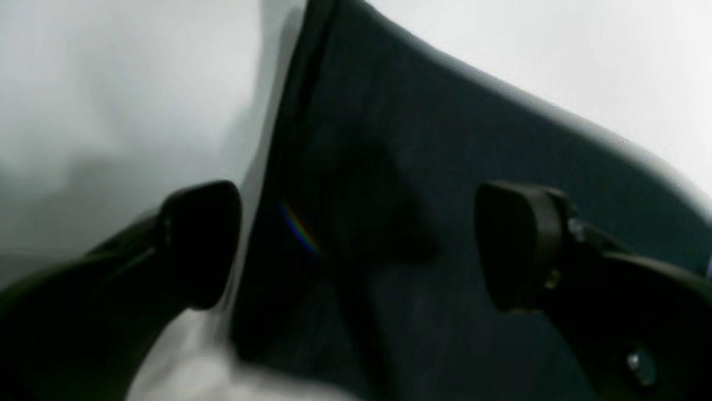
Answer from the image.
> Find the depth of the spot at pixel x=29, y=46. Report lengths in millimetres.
96 mm
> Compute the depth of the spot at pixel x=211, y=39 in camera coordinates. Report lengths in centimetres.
11.5 cm
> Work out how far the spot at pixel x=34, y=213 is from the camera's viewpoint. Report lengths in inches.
3.8 in
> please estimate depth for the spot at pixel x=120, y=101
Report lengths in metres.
0.104 m
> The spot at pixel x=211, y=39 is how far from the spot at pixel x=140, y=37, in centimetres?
2.4 cm
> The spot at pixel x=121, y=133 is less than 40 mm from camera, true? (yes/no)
no
